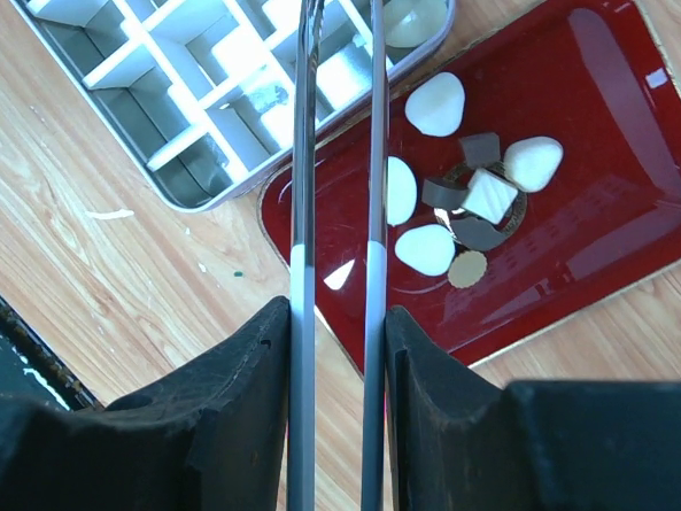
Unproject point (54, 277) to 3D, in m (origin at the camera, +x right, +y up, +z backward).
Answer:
(-0.202, -0.015, -0.354)

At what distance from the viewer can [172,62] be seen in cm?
25.5

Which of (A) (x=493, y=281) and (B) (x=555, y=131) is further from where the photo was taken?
(A) (x=493, y=281)

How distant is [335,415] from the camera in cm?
35.3

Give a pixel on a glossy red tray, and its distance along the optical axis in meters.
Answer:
(610, 153), 0.281 meters

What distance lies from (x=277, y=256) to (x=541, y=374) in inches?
7.61

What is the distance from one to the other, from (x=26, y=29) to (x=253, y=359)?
1.050 ft

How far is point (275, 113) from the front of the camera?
0.981ft

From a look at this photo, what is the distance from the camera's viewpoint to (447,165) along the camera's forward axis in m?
0.295

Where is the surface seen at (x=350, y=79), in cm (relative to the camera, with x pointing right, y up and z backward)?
(0.6, 10.2, -28.6)

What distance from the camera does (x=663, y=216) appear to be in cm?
28.6

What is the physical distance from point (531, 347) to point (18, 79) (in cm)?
37.5

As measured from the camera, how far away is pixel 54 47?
0.847 ft

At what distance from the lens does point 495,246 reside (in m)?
0.291

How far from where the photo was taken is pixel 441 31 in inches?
9.00

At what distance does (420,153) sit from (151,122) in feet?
0.551

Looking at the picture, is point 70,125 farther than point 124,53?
Yes

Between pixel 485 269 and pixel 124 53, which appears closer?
pixel 124 53
